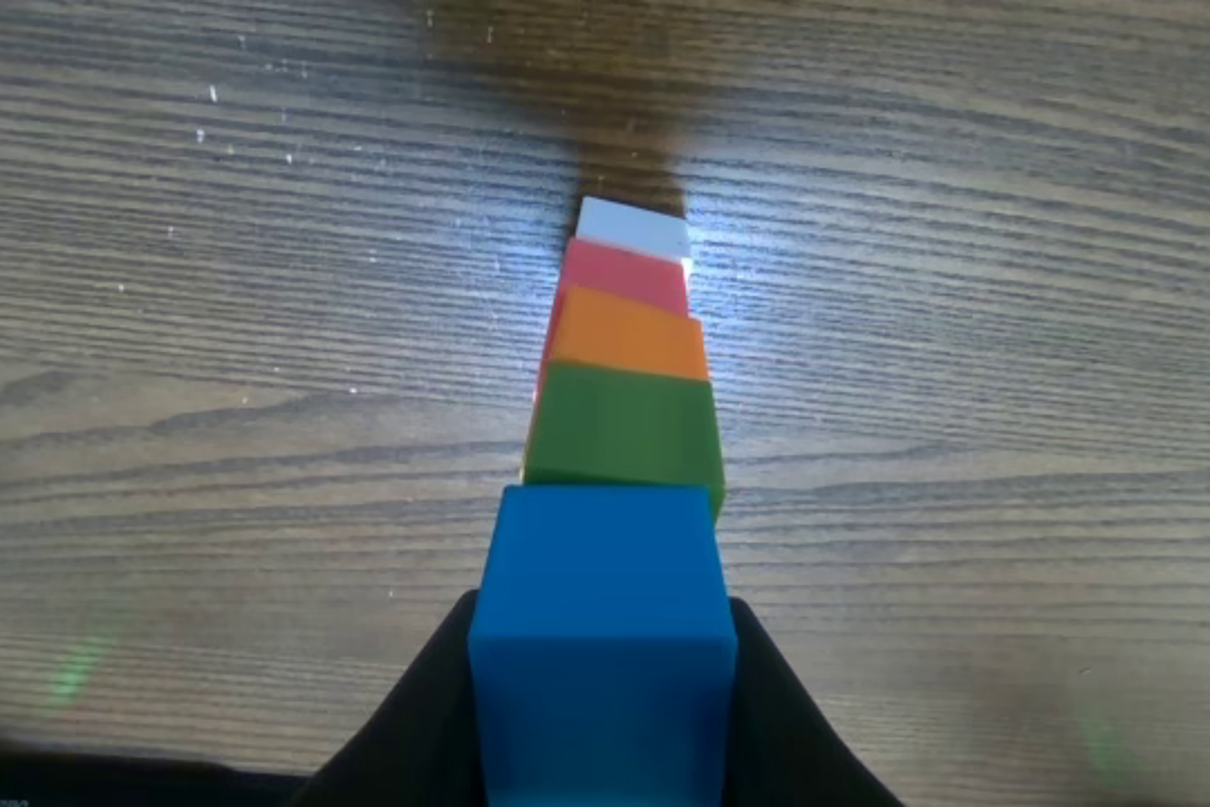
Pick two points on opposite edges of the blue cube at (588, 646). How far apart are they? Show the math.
Actual size ≈ 2.8 cm
Edges: (469, 646), (736, 646)
Apparent size = 736 − 469 = 267 px
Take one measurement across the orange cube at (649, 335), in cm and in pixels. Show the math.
Actual size ≈ 2.5 cm
Edges: (558, 324), (703, 342)
Apparent size = √((703 − 558)² + (342 − 324)²) = 146 px
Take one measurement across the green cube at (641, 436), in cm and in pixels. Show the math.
Actual size ≈ 2.7 cm
Edges: (534, 417), (719, 450)
Apparent size = √((719 − 534)² + (450 − 417)²) = 188 px
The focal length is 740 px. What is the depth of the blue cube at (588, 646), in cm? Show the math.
Distance = focal length × actual size / apparent size = 740 × 2.8 / 267 = 7.8 cm
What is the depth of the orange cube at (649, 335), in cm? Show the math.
Distance = focal length × actual size / apparent size = 740 × 2.5 / 146 = 12.7 cm
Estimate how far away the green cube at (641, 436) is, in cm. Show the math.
Distance = focal length × actual size / apparent size = 740 × 2.7 / 188 = 10.6 cm
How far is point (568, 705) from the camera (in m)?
0.077
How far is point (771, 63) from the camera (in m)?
0.160
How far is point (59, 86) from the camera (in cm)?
16.6
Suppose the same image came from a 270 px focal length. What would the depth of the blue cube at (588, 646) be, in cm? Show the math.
Distance = focal length × actual size / apparent size = 270 × 2.8 / 267 = 2.8 cm
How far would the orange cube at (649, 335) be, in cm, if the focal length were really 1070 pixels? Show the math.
Distance = focal length × actual size / apparent size = 1070 × 2.5 / 146 = 18.3 cm
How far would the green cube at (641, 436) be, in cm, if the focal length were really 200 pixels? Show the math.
Distance = focal length × actual size / apparent size = 200 × 2.7 / 188 = 2.9 cm
